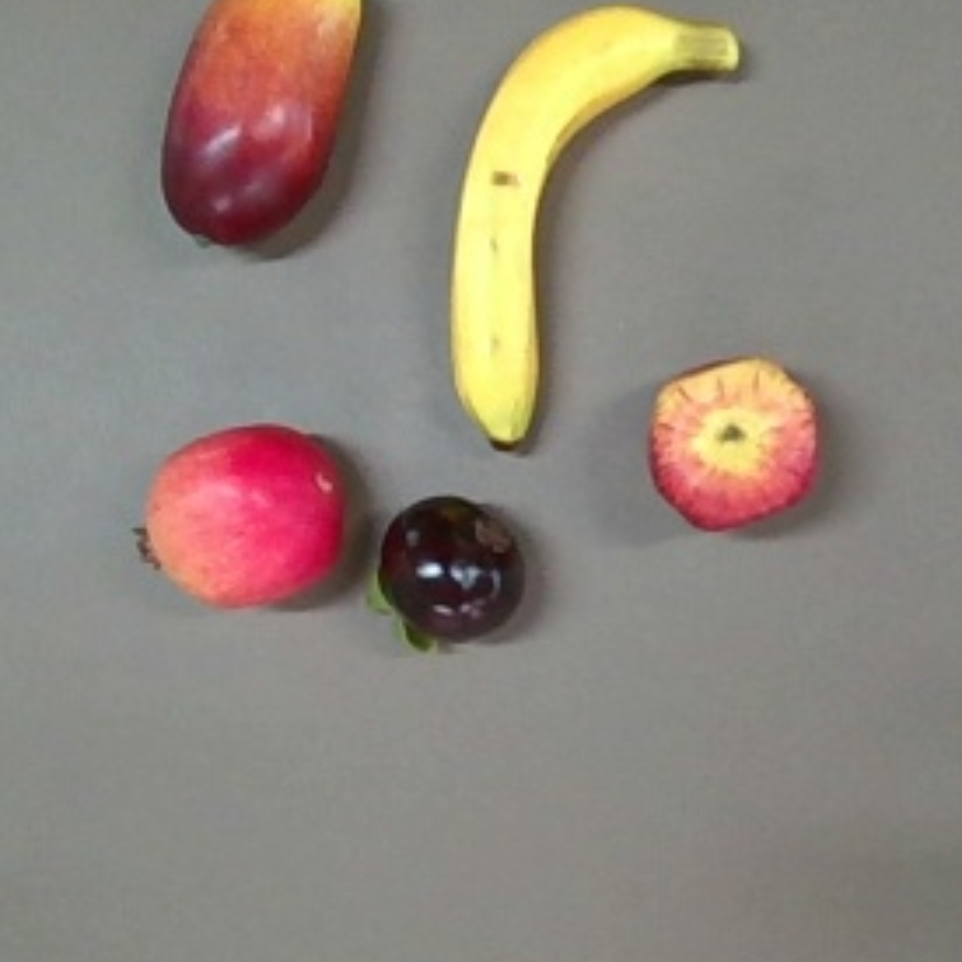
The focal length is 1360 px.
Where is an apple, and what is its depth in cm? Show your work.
Location: (736, 425)
Edges: (652, 444), (816, 444)
Apparent size = 816 - 652 = 164 px
True size ≈ 6.3 cm
Distance from the camera = focal length * true size / apparent size = 1360 * 6.3 / 164 = 52.2 cm
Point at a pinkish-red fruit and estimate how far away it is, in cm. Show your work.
Location: (246, 505)
Edges: (145, 515), (344, 515)
Apparent size = 344 - 145 = 199 px
True size ≈ 7.8 cm
Distance from the camera = focal length * true size / apparent size = 1360 * 7.8 / 199 = 53.3 cm
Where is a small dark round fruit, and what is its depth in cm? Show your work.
Location: (449, 575)
Edges: (379, 568), (522, 568)
Apparent size = 522 - 379 = 143 px
True size ≈ 5.8 cm
Distance from the camera = focal length * true size / apparent size = 1360 * 5.8 / 143 = 55.2 cm
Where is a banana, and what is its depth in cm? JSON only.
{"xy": [582, 68], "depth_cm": 54.1}
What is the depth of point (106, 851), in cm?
61.5
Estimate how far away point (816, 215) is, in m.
0.57
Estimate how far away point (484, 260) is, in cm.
54.3
